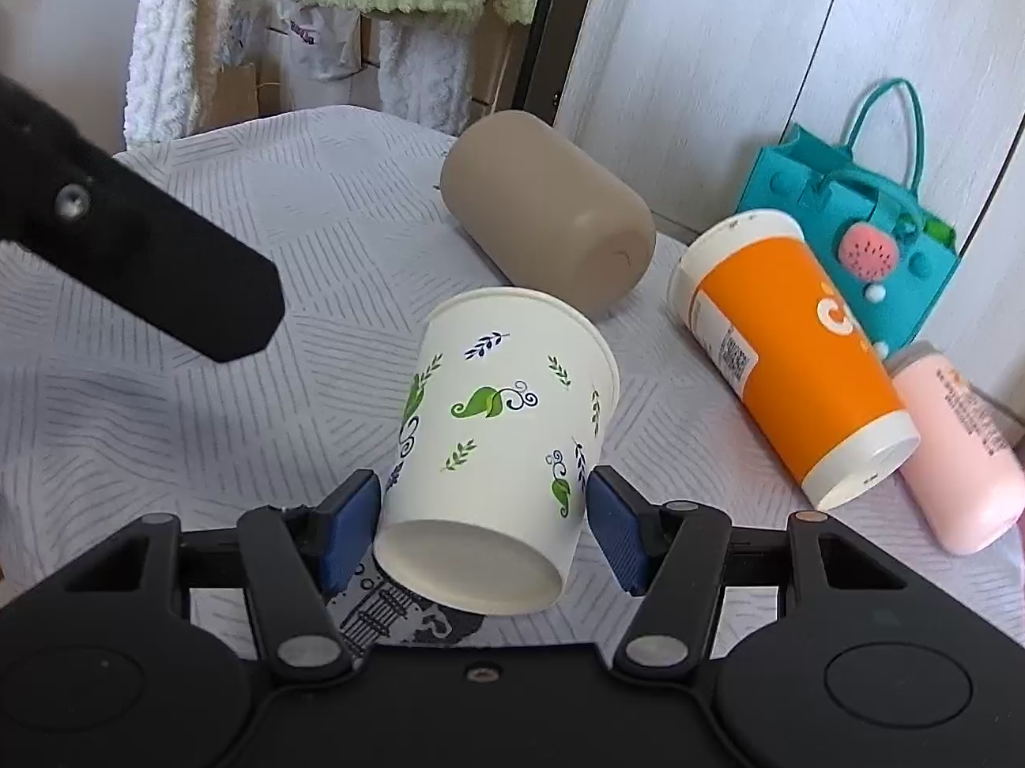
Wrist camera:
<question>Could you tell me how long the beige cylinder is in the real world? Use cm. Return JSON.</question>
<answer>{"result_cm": 12.0}</answer>
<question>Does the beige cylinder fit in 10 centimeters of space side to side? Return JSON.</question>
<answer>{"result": true}</answer>
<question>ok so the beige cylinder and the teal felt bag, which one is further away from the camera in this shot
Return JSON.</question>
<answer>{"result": "teal felt bag"}</answer>
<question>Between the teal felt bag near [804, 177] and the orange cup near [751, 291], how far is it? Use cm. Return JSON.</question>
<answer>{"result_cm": 47.3}</answer>
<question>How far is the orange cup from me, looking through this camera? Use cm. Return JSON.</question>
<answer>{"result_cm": 25.2}</answer>
